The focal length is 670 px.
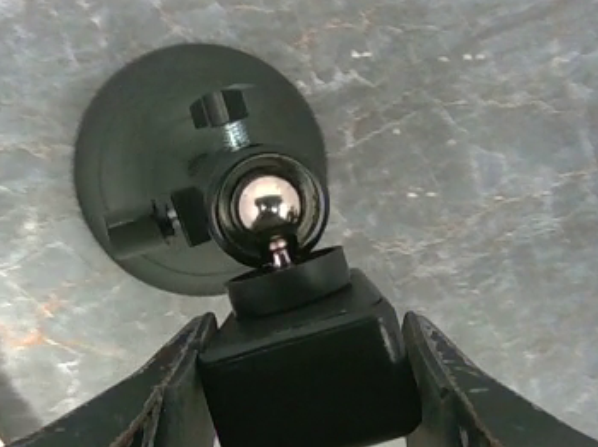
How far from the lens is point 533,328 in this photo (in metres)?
0.356

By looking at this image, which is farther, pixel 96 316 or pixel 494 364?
pixel 494 364

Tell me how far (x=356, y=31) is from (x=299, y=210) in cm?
21.3

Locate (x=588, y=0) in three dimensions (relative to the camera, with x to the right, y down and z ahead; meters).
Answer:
(0.157, -0.121, 0.361)

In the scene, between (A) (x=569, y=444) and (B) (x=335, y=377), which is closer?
(A) (x=569, y=444)

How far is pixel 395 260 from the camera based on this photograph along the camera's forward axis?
337 mm

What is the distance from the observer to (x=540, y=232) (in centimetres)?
35.6

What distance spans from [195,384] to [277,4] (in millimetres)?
245

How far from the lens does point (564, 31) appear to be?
35.8 centimetres

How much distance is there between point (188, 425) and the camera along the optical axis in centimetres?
11.0

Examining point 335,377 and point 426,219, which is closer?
point 335,377

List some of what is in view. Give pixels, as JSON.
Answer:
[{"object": "phone stand", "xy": [190, 164]}]

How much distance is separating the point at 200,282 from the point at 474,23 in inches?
7.55

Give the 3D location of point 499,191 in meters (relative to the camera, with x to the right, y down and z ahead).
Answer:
(0.106, -0.016, 0.350)

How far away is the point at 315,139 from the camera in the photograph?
12.37 inches

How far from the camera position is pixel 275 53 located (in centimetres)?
32.3

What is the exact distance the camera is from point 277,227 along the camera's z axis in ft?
0.459

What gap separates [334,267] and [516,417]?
0.181 feet
